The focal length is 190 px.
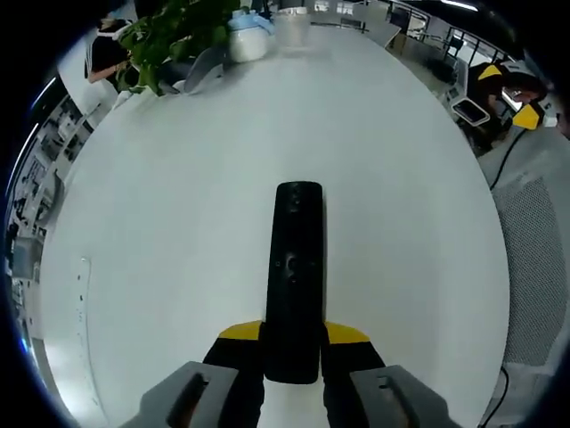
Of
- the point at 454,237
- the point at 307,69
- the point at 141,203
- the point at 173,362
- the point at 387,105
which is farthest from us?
the point at 307,69

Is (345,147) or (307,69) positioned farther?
(307,69)

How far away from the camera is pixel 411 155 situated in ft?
0.59

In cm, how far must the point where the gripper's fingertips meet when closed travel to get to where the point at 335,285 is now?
3.7

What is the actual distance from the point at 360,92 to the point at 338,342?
1.070 ft

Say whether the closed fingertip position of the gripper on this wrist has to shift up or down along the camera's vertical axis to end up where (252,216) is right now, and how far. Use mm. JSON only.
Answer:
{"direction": "up", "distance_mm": 60}

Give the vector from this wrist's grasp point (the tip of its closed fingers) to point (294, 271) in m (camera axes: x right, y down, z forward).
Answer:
(0.003, -0.021, 0.002)

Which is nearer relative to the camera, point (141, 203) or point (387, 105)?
point (141, 203)

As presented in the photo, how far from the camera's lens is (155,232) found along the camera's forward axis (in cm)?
15.7

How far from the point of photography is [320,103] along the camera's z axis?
216 millimetres

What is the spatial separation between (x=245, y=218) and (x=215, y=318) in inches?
3.49

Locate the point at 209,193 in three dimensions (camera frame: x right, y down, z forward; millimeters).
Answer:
(-83, -33, 169)

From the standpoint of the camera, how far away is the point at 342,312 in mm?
129

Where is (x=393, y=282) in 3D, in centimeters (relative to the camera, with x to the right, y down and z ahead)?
(8.1, 4.4, 13.5)

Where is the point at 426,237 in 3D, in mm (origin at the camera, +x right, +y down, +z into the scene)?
(125, 9, 146)

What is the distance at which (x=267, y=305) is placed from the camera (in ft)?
0.40

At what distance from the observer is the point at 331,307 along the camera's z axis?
131 mm

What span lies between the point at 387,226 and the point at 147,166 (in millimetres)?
303

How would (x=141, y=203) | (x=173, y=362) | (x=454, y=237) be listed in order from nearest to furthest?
(x=173, y=362), (x=454, y=237), (x=141, y=203)

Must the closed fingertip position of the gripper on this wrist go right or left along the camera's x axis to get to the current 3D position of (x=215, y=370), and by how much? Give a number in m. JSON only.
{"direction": "left", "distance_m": 0.029}

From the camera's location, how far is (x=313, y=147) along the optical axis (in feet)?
0.61

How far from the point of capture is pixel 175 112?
237mm

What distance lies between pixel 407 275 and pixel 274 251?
112 millimetres

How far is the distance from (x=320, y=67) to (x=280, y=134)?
0.24m

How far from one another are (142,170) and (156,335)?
0.21m

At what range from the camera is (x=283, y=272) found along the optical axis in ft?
0.41
